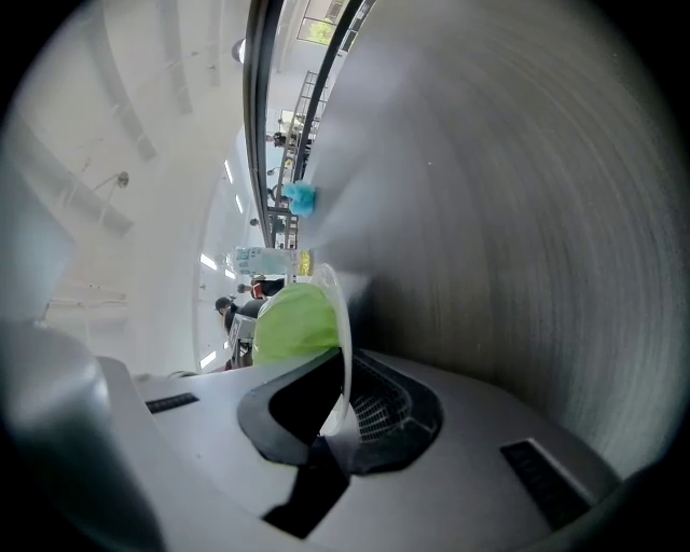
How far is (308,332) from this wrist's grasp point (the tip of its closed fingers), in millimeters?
21

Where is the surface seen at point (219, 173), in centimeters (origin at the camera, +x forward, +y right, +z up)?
(249.5, -253.7, 200.4)

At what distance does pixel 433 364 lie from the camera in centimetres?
6.5

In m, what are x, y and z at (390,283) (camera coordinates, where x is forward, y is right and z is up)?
(0.101, 0.029, -0.007)

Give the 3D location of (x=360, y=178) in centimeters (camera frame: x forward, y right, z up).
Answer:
(14.1, 1.5, 8.9)

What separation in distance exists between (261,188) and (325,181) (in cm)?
73.1

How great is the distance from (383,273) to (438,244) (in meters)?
0.045

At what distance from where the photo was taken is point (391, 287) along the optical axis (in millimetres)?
99

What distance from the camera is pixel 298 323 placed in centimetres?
10.9

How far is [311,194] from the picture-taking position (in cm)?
34.6

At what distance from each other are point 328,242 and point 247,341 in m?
0.217

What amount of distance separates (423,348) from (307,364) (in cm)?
6.2

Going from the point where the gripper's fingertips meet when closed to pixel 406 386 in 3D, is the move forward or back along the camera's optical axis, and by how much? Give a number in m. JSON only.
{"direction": "back", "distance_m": 0.046}

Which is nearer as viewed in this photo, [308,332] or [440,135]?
[440,135]

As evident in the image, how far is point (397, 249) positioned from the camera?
96 mm

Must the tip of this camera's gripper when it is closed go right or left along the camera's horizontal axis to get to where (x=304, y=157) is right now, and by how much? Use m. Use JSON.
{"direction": "left", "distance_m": 0.181}

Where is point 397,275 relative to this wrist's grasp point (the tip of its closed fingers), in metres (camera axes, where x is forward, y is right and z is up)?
(-0.011, 0.038, 0.051)

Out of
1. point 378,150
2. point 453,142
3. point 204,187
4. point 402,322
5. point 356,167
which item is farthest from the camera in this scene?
point 204,187

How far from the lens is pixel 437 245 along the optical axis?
2.71 inches

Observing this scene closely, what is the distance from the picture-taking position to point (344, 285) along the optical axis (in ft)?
0.559

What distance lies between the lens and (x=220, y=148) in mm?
2354

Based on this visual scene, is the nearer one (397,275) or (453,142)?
(453,142)

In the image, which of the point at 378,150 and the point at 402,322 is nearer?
the point at 402,322

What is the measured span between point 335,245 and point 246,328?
0.693 feet

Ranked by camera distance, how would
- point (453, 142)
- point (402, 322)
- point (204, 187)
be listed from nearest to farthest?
point (453, 142)
point (402, 322)
point (204, 187)

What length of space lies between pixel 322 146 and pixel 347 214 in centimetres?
26.0

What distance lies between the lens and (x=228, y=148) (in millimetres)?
2498
